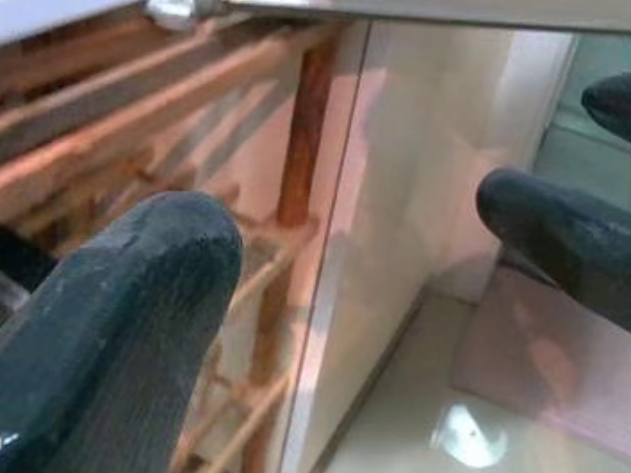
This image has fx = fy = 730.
Input: the depth at the spot at pixel (585, 445)? Roughly is fine.
Output: 101 cm.
Input: Would you say the spot at pixel (81, 106) sits under 20 cm away from the camera?
Output: No.
Input: the spot at pixel (172, 295) vs the spot at pixel (360, 58), which is further away
Output: The spot at pixel (360, 58).
